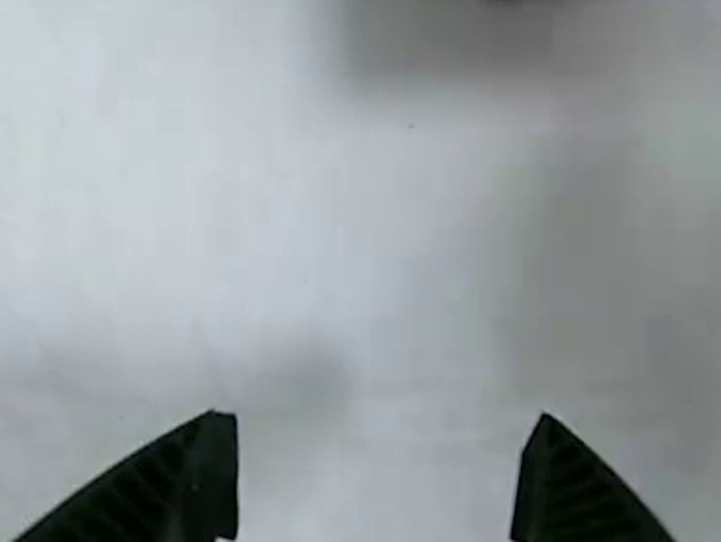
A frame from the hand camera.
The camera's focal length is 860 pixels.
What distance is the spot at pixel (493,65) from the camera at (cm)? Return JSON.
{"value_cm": 18.8}
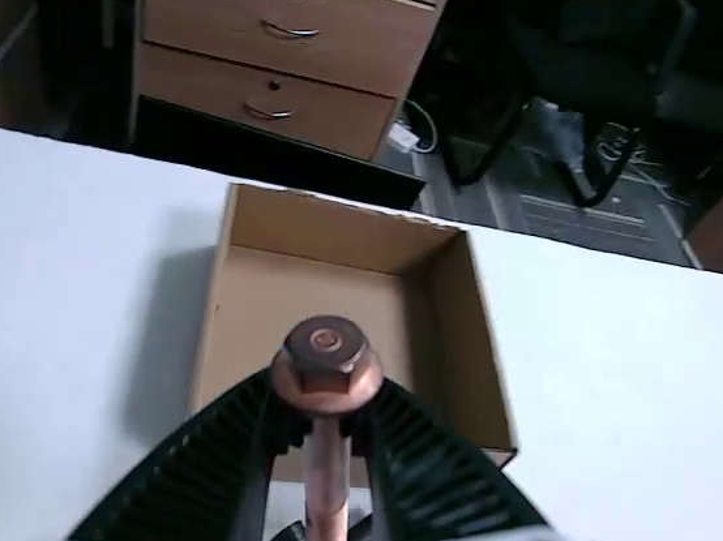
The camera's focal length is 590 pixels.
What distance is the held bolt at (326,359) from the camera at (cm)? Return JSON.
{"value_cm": 11.5}
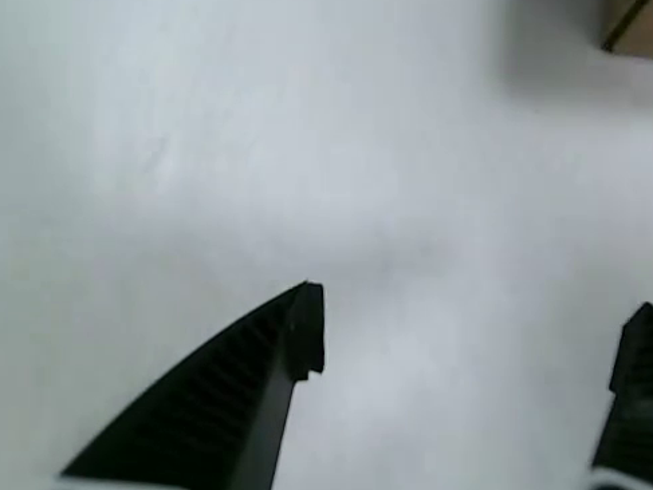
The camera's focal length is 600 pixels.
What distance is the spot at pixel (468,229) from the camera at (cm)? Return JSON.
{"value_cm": 17.8}
